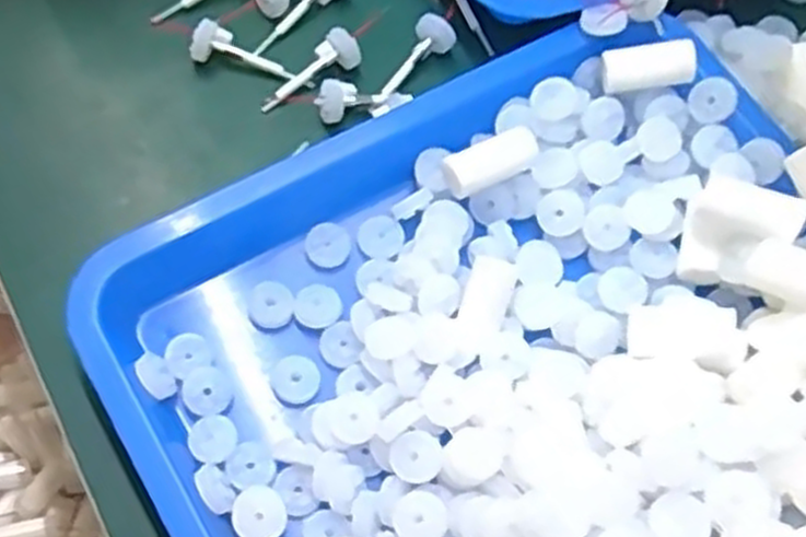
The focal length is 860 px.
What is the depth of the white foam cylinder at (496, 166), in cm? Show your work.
Edges: (446, 181), (537, 141)
Physical span: about 4.5 cm
Span in pixels = sqrt((537 - 446)^2 + (181 - 141)^2) = 99 px
Depth = focal length * physical span / span in pixels = 860 * 4.5 / 99 = 39.1 cm
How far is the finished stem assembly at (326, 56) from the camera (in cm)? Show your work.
Edges: (341, 26), (262, 112)
Physical span: about 5.9 cm
Span in pixels = sqrt((341 - 262)^2 + (112 - 26)^2) = 117 px
Depth = focal length * physical span / span in pixels = 860 * 5.9 / 117 = 43.4 cm
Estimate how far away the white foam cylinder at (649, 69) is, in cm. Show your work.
Edges: (602, 73), (697, 59)
Physical span: about 4.5 cm
Span in pixels = sqrt((697 - 602)^2 + (73 - 59)^2) = 96 px
Depth = focal length * physical span / span in pixels = 860 * 4.5 / 96 = 40.3 cm
